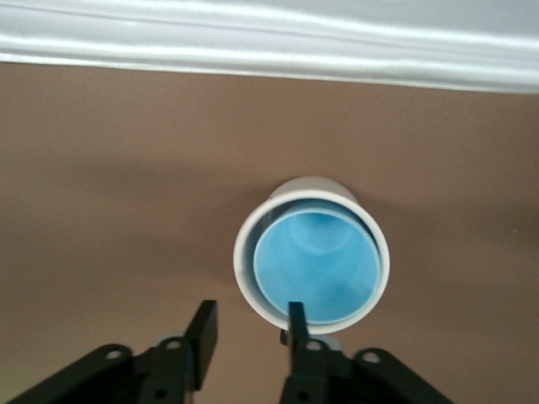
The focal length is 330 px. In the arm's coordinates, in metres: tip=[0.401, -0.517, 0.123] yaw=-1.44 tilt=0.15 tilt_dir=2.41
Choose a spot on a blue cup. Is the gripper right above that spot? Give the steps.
Blue cup: at (316, 265)
Going straight down, the gripper lands at: (266, 280)
Offset right in the picture ≈ 0.034 m
Offset up in the picture ≈ -0.005 m (as if seen from straight overhead; perspective puts the point's pixel above the landing spot)
Picture right, in the arm's axes = (cos(yaw), sin(yaw)) = (cos(-1.44), sin(-1.44)) = (0.130, -0.991)
Picture up, in the arm's axes = (-sin(yaw), cos(yaw)) = (0.991, 0.130)
Move = offset right * picture right + offset up * picture up = 0.034 * (0.130, -0.991) + (-0.005) * (0.991, 0.130) = (-0.001, -0.034) m
Target = tip + move = (0.401, -0.517) + (-0.001, -0.034) = (0.400, -0.551) m
Length of the move = sqrt((-0.001)^2 + (-0.034)^2) = 0.034 m
Lined up (within 0.02 m)? 0.034 >= 0.02, so no
